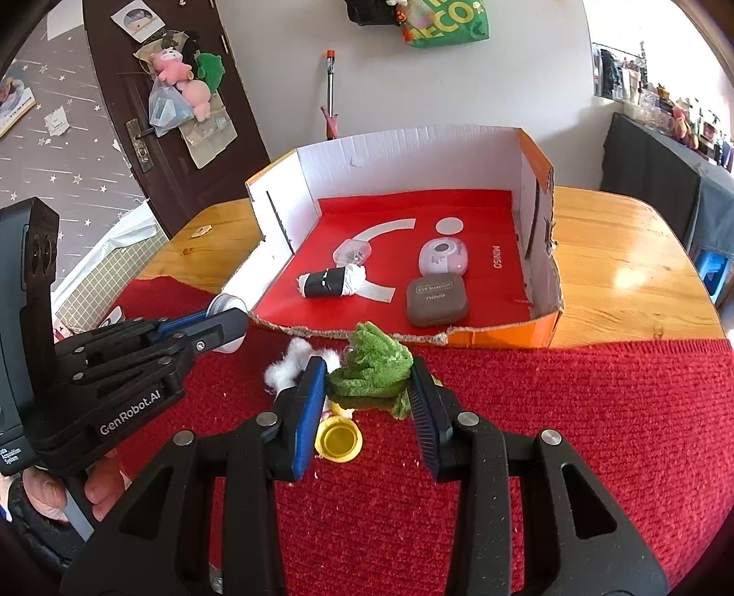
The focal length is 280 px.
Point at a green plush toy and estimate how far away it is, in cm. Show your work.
Location: (373, 379)
Edge pixels: (366, 408), (382, 331)
Apparent size = √((382 - 366)² + (408 - 331)²) = 79 px
Real size ≈ 3.2 cm
Distance = focal length · real size / apparent size = 280 · 3.2 / 79 = 11.3 cm
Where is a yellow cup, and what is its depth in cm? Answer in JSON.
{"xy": [337, 435], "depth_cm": 17.0}
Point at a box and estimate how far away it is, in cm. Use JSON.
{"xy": [383, 189], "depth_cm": 34.2}
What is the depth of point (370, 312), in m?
0.244
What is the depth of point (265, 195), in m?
0.288
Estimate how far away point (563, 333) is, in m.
0.186
